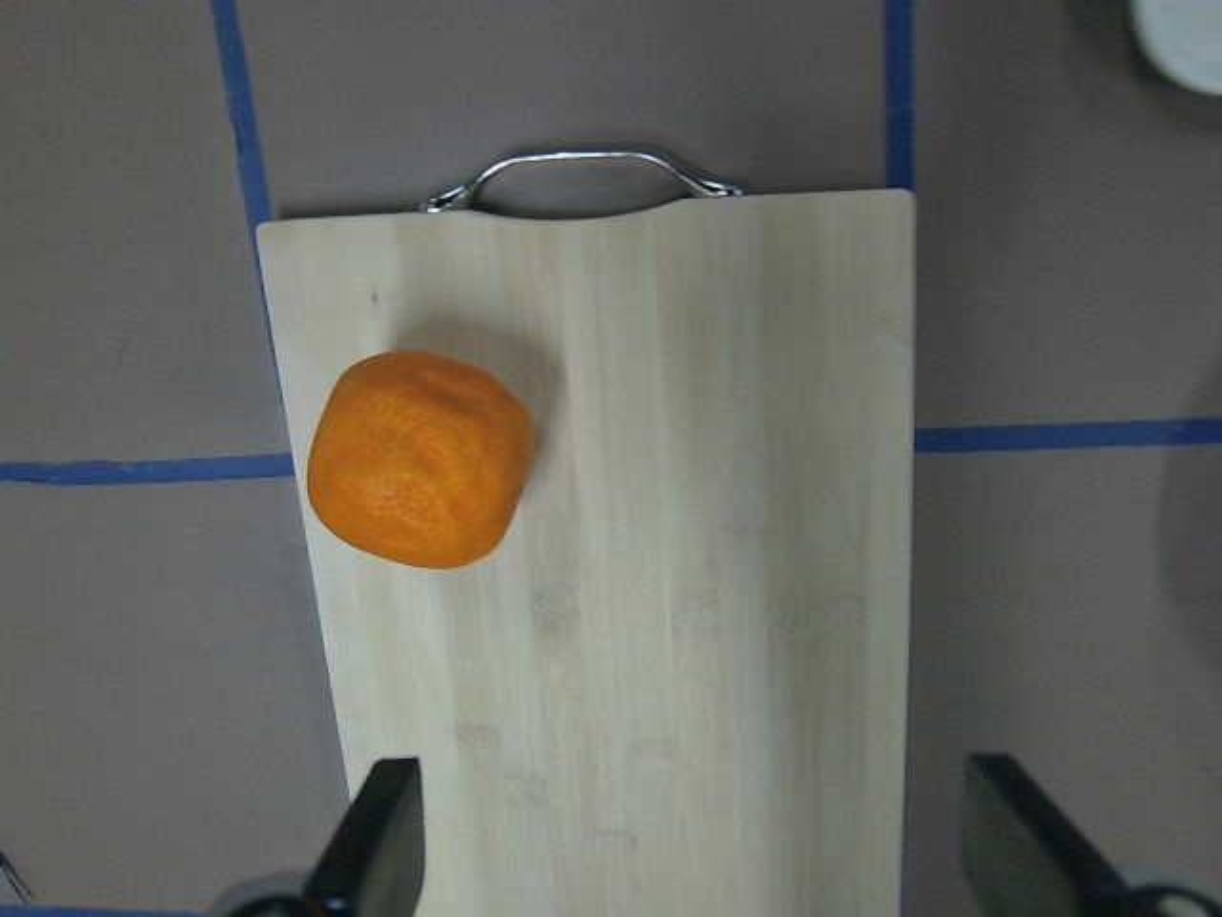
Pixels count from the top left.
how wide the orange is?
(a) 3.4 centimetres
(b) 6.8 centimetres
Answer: b
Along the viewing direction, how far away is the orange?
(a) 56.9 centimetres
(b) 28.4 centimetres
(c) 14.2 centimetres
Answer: b
